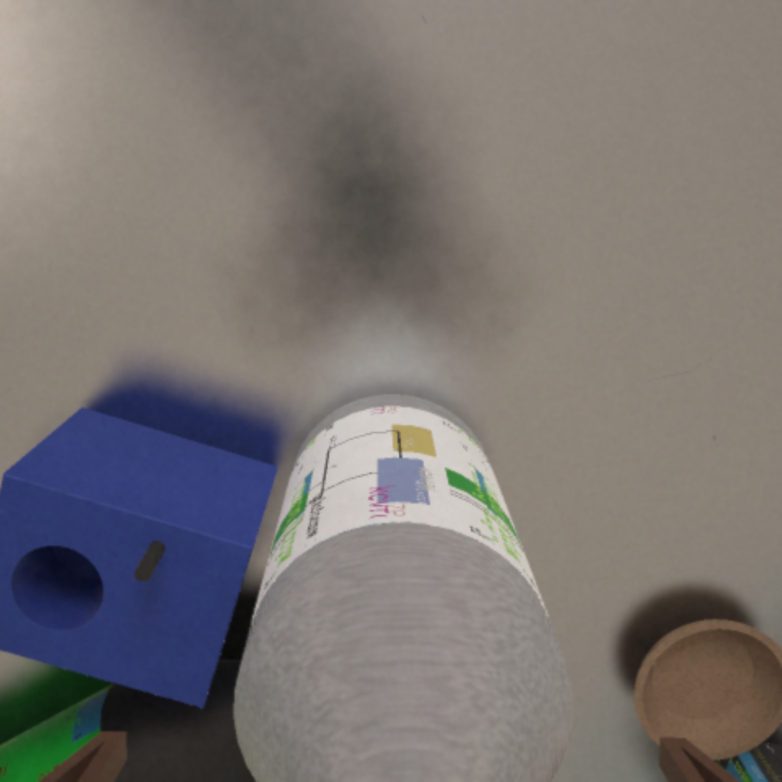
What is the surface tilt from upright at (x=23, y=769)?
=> approx. 27 deg
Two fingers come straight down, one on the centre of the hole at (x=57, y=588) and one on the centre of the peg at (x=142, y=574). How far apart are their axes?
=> approx. 1.2 inches
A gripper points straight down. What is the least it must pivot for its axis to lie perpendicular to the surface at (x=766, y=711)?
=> approx. 62 deg
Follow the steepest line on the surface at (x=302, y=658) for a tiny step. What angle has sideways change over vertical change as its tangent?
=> approx. 30 deg
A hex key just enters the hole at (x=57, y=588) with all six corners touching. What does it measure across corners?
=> approx. 1.0 inches
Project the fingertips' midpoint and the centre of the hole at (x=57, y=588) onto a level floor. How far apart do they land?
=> approx. 3.5 inches
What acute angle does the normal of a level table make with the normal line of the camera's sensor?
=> approx. 15 deg
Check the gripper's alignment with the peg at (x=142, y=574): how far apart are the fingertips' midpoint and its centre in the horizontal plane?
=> approx. 2.4 inches
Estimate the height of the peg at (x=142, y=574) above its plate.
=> approx. 0.6 inches
